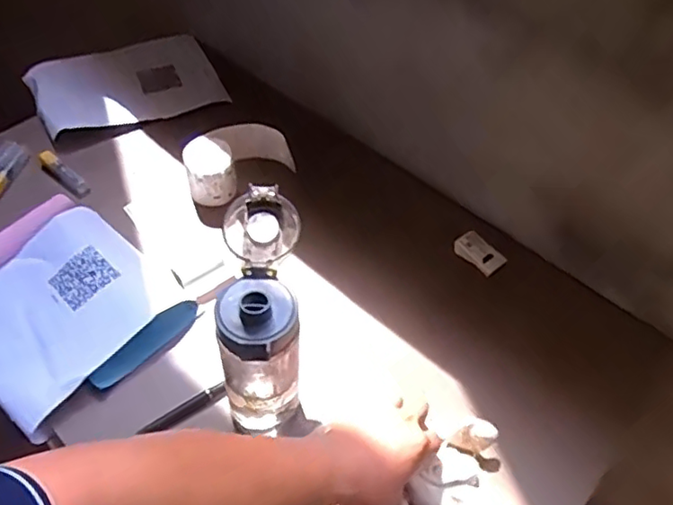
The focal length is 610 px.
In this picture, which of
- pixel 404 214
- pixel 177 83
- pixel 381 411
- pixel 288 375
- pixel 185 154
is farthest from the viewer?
pixel 177 83

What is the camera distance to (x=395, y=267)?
97.3 centimetres

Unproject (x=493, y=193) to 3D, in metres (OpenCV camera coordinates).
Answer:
(0.210, -0.079, 0.808)

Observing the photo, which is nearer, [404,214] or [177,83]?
[404,214]

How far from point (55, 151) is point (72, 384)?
382 millimetres

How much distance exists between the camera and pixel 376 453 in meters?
0.475

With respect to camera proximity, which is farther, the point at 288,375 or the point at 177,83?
the point at 177,83

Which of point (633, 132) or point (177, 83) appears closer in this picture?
point (633, 132)

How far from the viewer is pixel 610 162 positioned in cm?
65.1

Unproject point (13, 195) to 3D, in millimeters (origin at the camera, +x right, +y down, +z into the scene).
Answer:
(-444, -78, 830)

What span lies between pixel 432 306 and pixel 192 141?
45.9cm

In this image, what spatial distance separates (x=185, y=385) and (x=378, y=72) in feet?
1.513

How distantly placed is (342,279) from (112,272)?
39.9 cm

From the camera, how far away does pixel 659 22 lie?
547 millimetres

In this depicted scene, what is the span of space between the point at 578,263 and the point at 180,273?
1.606ft

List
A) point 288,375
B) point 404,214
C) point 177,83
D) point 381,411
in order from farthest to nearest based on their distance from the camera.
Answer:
point 177,83 > point 404,214 > point 381,411 > point 288,375

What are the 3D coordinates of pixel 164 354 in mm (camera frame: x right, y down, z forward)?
(-189, 112, 665)

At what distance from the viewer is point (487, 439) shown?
1.995 ft

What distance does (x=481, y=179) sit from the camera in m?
0.821

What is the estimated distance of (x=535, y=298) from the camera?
902 mm

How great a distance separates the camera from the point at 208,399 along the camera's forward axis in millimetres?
643

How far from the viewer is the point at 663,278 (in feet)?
2.276

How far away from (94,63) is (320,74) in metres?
0.417
